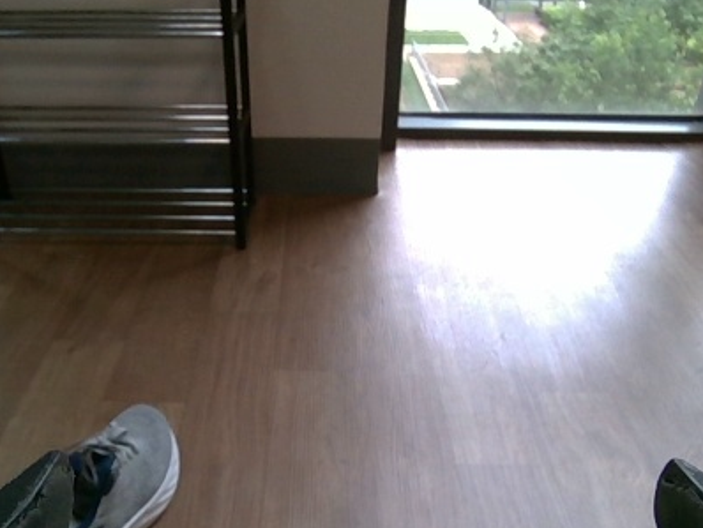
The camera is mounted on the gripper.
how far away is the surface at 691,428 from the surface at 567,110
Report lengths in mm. 1142
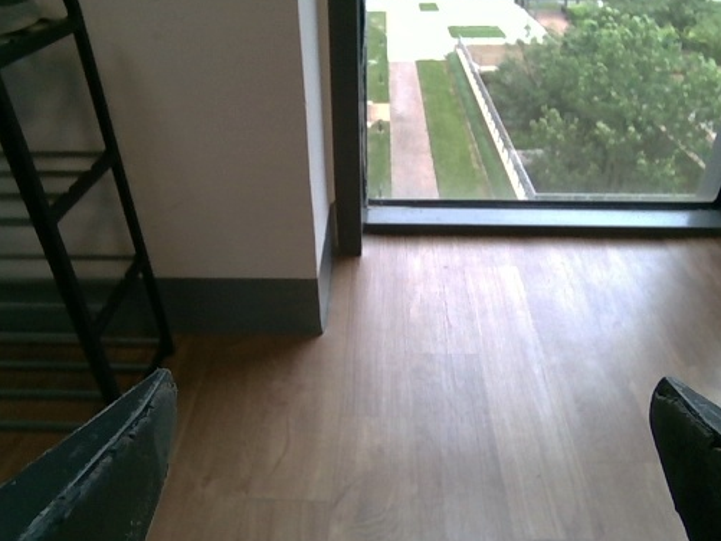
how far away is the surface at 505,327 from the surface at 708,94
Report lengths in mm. 598
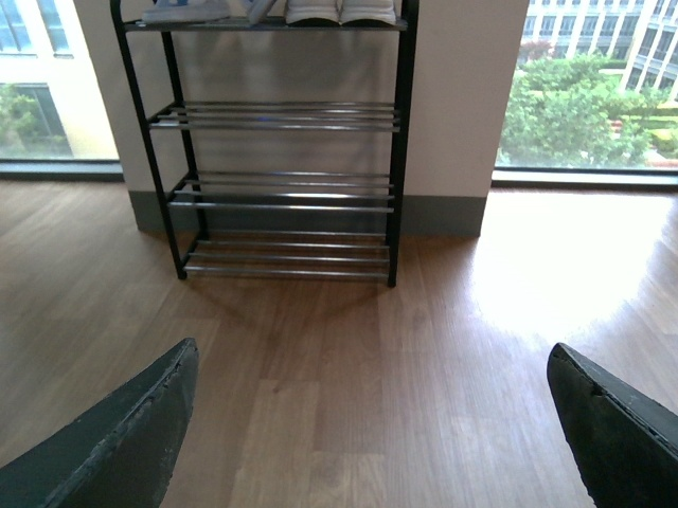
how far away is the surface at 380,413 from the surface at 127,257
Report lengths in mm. 759
